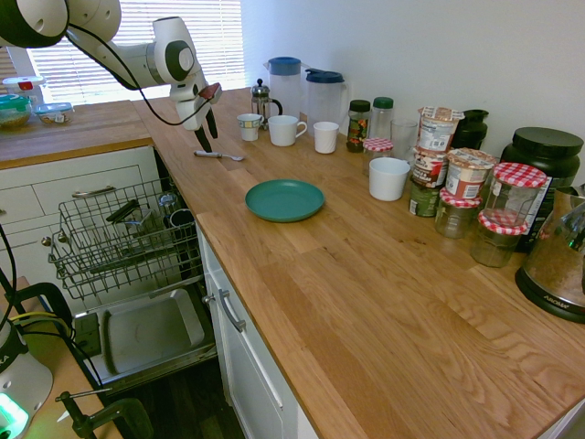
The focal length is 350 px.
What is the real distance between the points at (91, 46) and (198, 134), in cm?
35.3
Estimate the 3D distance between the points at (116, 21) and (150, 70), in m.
0.186
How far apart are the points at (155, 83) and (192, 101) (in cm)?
9.6
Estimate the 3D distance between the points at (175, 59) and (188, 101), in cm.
12.0
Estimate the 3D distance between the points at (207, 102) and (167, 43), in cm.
23.7
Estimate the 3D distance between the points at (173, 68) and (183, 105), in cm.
11.5
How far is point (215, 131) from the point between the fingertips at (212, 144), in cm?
4.6
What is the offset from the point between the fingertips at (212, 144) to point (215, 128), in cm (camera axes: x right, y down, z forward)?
0.6, -5.0, 0.9
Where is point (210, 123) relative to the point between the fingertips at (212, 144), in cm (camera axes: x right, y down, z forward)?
-0.5, -6.4, -0.2
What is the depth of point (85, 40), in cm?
64.1
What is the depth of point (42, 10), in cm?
43.4
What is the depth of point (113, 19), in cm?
61.0
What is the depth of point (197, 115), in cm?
94.1
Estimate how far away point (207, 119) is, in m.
1.065
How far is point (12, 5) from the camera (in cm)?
41.1
